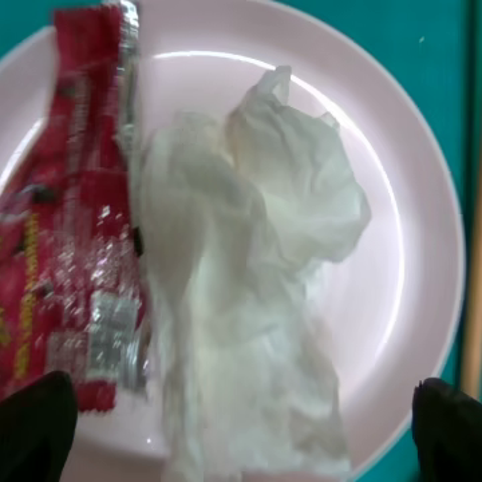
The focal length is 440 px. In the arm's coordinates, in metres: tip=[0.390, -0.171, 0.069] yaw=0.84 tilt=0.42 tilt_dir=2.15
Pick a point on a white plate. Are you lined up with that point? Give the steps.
White plate: pixel (406, 255)
Spot straight below the gripper: (229, 339)
Error right in the picture ≈ 0.069 m
Error up in the picture ≈ 0.025 m
Picture right, in the arm's axes = (cos(yaw), sin(yaw)) = (cos(0.84), sin(0.84)) = (0.667, 0.745)
Picture up, in the arm's axes = (-sin(yaw), cos(yaw)) = (-0.745, 0.667)
Move = error right × picture right + error up × picture up = 0.069 × (0.667, 0.745) + 0.025 × (-0.745, 0.667) = (0.027, 0.068) m
Goal = tip + move = (0.390, -0.171) + (0.027, 0.068) = (0.417, -0.103) m
Distance to move = √(0.027² + 0.068²) = 0.073 m
Lined up (within 0.02 m)? 0.073 ≥ 0.02, so no
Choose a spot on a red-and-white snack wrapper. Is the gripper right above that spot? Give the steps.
Red-and-white snack wrapper: pixel (31, 295)
Spot straight below the gripper: (229, 339)
Error right in the picture ≈ -0.064 m
Error up in the picture ≈ 0.013 m
Picture right, in the arm's axes = (cos(yaw), sin(yaw)) = (cos(0.84), sin(0.84)) = (0.667, 0.745)
Picture up, in the arm's axes = (-sin(yaw), cos(yaw)) = (-0.745, 0.667)
Move = error right × picture right + error up × picture up = -0.064 × (0.667, 0.745) + 0.013 × (-0.745, 0.667) = (-0.052, -0.039) m
Goal = tip + move = (0.390, -0.171) + (-0.052, -0.039) = (0.338, -0.210) m
Distance to move = √((-0.052)² + (-0.039)²) = 0.065 m
Lined up (within 0.02 m)? 0.065 ≥ 0.02, so no
